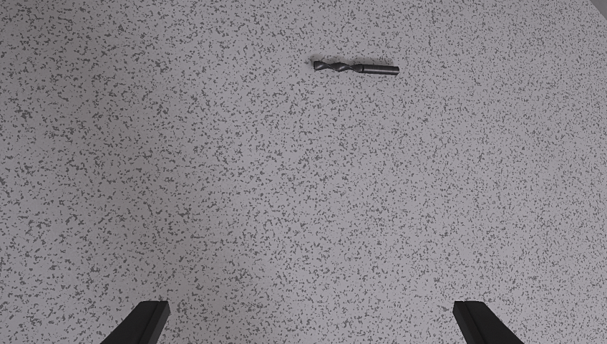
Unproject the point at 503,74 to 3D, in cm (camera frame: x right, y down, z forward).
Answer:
(17.7, -8.6, 31.5)

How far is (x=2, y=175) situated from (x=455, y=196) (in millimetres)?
307

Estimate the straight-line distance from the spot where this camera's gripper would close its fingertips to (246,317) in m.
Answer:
0.16

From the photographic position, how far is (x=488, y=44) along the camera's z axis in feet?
1.03

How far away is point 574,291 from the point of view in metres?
0.31

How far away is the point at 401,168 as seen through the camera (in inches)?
10.89

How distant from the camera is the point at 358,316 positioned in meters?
0.25

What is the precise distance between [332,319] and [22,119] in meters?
0.23

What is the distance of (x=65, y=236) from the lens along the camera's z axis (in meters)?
0.21

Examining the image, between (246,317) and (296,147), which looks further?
(296,147)

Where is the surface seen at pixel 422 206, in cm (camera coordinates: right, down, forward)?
(9.3, 2.6, 27.8)

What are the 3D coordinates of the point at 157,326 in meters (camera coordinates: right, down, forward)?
(-0.035, 0.037, 0.086)

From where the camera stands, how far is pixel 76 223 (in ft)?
0.69

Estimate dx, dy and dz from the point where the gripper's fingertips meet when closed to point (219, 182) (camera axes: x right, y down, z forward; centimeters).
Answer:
(-5.8, -2.8, 14.3)

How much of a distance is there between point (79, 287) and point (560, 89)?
415 millimetres

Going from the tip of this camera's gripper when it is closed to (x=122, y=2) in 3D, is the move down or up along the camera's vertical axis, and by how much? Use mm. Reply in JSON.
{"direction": "up", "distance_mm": 145}

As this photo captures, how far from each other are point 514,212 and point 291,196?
195 mm

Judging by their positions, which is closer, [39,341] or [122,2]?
[39,341]

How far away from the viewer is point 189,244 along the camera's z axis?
0.747 ft

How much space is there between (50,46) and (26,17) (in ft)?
0.07

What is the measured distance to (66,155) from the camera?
214 millimetres

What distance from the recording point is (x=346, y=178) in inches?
10.35

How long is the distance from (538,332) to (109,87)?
0.38 m
